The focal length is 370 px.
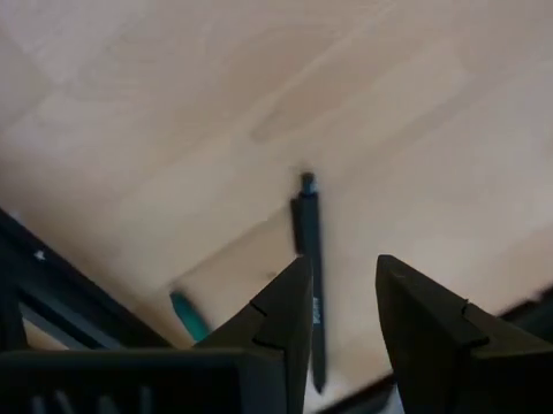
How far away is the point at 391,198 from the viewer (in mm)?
179

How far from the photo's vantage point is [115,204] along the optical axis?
17.3 cm

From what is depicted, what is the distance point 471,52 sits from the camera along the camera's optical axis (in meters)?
0.150

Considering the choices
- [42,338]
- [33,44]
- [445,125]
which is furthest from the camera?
[42,338]

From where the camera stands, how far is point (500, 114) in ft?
0.532

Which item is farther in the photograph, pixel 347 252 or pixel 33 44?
pixel 347 252

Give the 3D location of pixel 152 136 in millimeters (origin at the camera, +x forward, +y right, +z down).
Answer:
(160, -51, -29)

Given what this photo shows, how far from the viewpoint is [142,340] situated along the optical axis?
196 mm

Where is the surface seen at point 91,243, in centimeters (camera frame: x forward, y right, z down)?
(18.1, -8.6, 1.7)

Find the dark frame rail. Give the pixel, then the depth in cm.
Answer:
(5,270), 15.5 cm

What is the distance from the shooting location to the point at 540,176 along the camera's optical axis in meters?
0.177

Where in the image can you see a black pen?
(309,248)

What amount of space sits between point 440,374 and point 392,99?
0.125 metres

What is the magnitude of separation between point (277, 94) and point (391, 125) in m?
0.052

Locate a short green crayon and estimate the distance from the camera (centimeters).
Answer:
(188, 315), 19.8 centimeters

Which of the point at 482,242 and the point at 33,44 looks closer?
the point at 33,44

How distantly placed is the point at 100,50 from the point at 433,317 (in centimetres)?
14.6

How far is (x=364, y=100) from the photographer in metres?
0.157

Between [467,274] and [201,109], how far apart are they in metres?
0.166

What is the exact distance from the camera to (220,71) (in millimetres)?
150
